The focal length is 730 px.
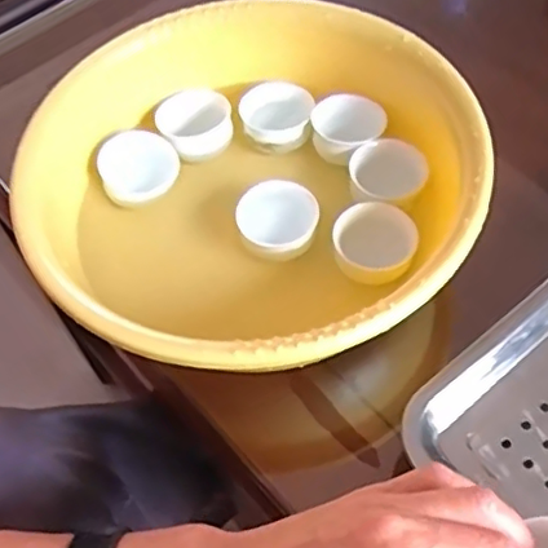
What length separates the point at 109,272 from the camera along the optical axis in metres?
0.519

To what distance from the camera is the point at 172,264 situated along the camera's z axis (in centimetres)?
52.0

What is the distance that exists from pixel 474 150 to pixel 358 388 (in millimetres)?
187

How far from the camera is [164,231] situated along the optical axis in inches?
20.94

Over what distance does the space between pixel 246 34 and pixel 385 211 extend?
0.564 ft

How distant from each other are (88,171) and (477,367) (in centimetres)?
29.9

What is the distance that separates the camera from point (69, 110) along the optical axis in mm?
514

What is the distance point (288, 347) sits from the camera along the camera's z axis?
38.4 cm

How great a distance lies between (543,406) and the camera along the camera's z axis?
0.420 metres

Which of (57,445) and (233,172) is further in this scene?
(233,172)

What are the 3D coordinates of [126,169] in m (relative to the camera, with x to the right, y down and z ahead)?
(-0.104, -0.072, 0.527)

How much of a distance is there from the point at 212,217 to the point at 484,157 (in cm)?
19.6

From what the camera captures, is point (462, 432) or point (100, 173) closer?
point (462, 432)

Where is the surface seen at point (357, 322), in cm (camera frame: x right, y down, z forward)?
(4.5, 2.6, 39.3)

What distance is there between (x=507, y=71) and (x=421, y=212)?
11.37 inches

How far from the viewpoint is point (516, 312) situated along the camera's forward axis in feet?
1.432

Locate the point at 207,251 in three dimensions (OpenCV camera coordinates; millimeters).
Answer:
(-47, -15, 521)

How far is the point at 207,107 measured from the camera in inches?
21.96

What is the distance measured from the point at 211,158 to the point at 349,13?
0.140 metres

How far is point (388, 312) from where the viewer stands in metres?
0.392
